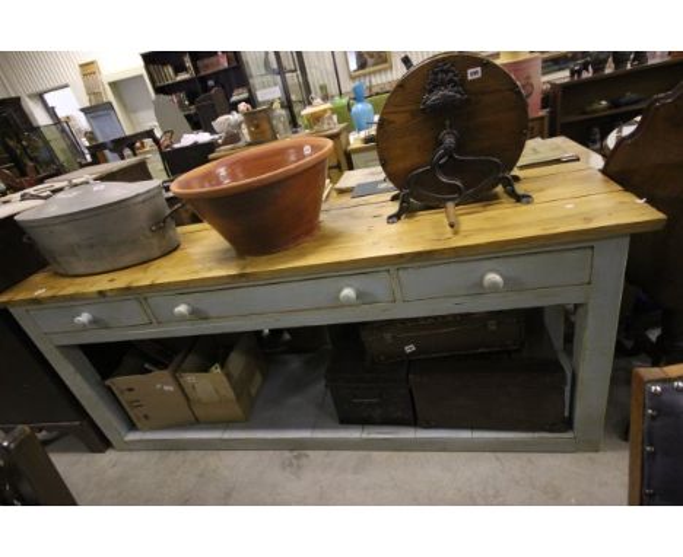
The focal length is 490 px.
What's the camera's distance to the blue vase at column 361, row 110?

2.93 m

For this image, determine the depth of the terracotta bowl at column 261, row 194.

1.19 m

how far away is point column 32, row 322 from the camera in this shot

1.56 m

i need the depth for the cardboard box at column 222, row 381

1.66 m

